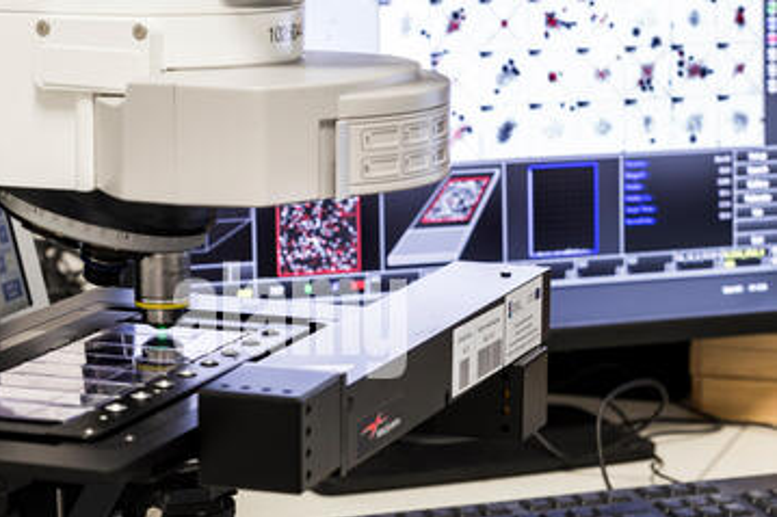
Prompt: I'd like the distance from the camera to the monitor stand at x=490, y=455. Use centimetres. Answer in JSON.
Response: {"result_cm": 208.4}

